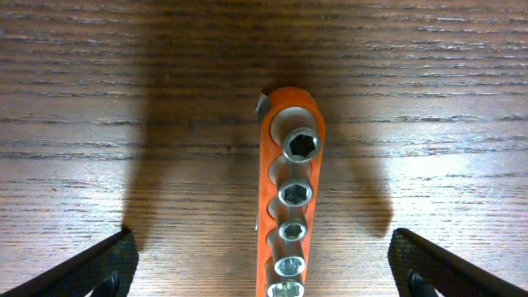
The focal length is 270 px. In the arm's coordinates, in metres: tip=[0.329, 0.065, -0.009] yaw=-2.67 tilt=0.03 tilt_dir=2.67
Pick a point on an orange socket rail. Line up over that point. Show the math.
Orange socket rail: at (286, 97)
Going straight down, the gripper lands at: (262, 243)
Offset right in the picture ≈ 0.005 m
Offset up in the picture ≈ 0.055 m
Picture right, in the arm's axes = (cos(yaw), sin(yaw)) = (cos(-2.67), sin(-2.67)) = (-0.891, -0.454)
Picture up, in the arm's axes = (-sin(yaw), cos(yaw)) = (0.454, -0.891)
Move = offset right × picture right + offset up × picture up = 0.005 × (-0.891, -0.454) + 0.055 × (0.454, -0.891) = (0.021, -0.051) m
Target = tip + move = (0.329, 0.065) + (0.021, -0.051) = (0.350, 0.014) m
Distance to move = √(0.021² + (-0.051)²) = 0.055 m
Lined up before moving (within 0.02 m)? 0.055 ≥ 0.02, so no
